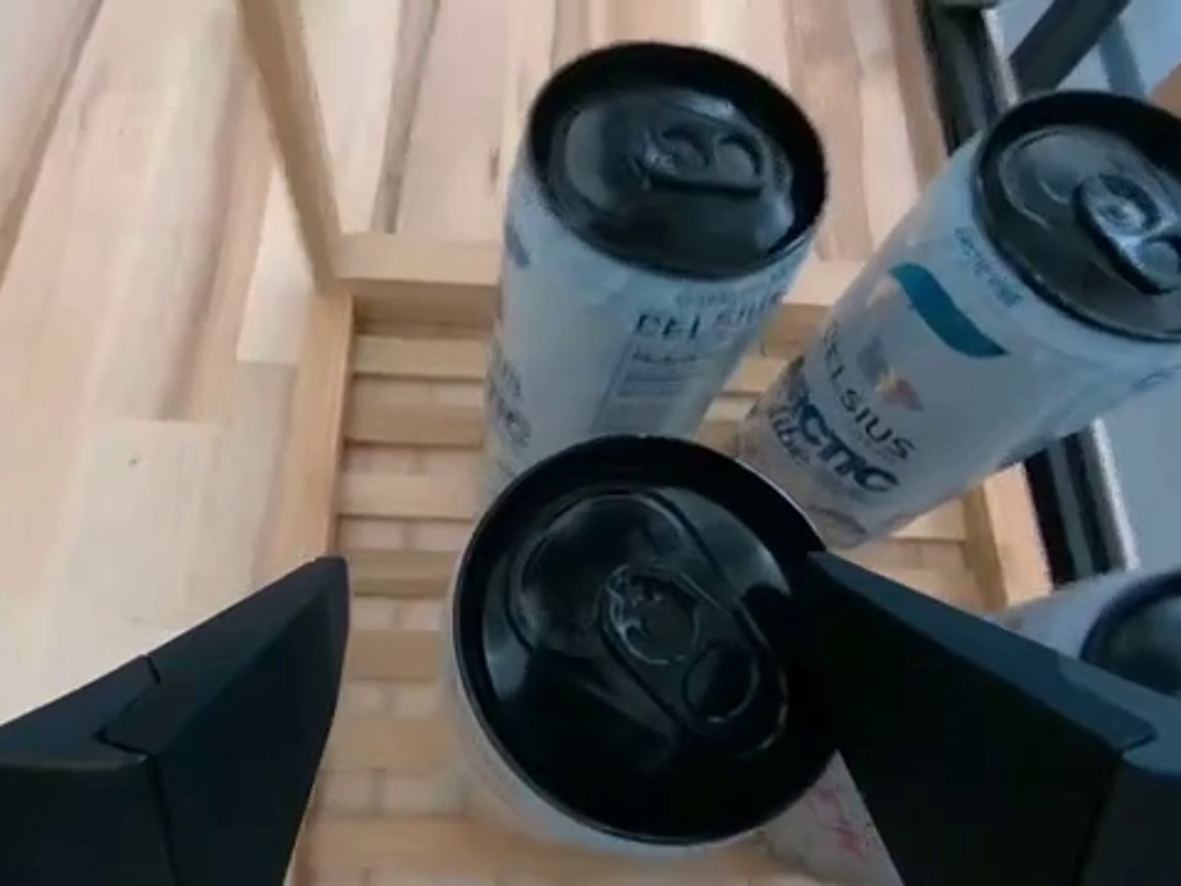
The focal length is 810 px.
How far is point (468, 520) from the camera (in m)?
0.276
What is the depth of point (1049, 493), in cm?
28.4
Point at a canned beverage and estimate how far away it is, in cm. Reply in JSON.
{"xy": [1078, 262], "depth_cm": 13.9}
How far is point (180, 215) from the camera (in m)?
0.317
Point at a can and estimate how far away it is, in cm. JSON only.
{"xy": [636, 717], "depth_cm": 10.6}
